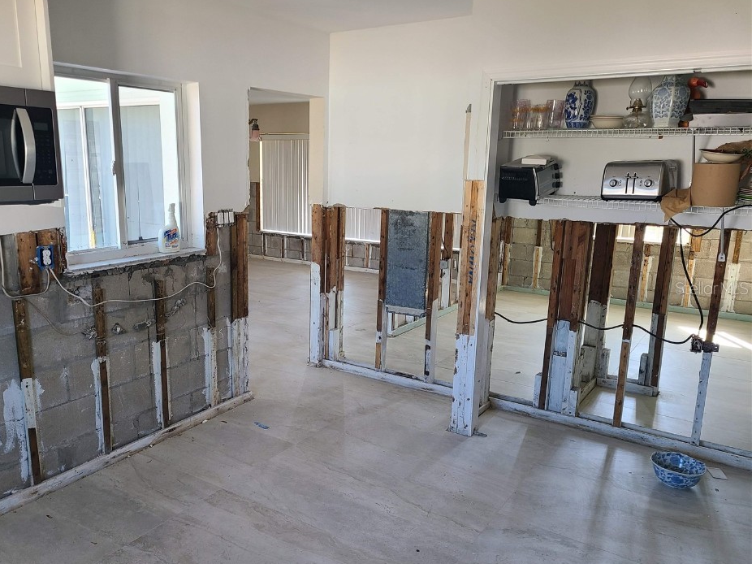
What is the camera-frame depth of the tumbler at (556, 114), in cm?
342.9
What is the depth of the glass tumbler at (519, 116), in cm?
355.5
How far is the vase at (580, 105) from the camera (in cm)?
337.8
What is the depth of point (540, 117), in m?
3.437
